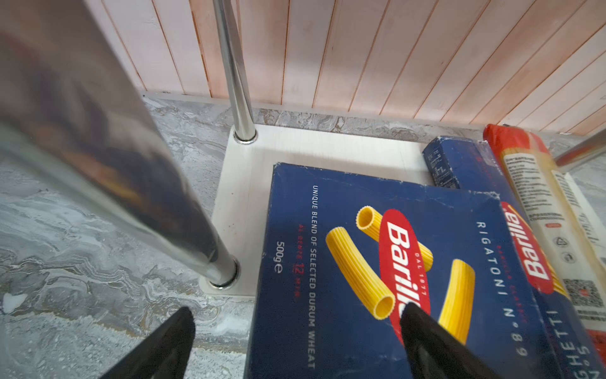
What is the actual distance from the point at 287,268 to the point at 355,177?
89 mm

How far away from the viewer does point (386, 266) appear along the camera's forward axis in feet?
0.482

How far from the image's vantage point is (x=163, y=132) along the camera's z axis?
1.116 ft

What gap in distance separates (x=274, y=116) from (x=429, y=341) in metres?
0.368

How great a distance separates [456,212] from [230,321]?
0.246 metres

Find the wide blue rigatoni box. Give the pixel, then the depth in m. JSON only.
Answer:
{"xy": [360, 203], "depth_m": 0.166}

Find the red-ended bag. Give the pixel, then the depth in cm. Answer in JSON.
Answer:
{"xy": [531, 183], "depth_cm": 26.1}

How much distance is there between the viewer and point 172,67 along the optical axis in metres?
0.369

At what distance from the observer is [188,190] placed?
0.092 meters

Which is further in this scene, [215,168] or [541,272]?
[215,168]

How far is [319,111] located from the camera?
1.382 feet

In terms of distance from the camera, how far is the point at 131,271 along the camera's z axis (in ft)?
0.811

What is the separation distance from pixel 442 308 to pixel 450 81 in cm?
42.0

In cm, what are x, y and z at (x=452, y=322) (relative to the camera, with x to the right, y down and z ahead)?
(10.4, 7.9, 14.0)

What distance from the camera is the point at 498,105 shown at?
0.445 meters

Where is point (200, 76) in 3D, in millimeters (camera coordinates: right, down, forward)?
(-174, -203, 384)

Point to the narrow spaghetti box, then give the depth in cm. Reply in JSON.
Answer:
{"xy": [459, 164], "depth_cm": 24.9}

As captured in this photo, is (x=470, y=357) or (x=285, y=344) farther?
(x=285, y=344)

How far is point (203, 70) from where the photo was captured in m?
0.376

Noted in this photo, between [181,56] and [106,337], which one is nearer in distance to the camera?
[106,337]

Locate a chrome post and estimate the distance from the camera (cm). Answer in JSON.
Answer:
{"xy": [98, 147], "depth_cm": 5.1}
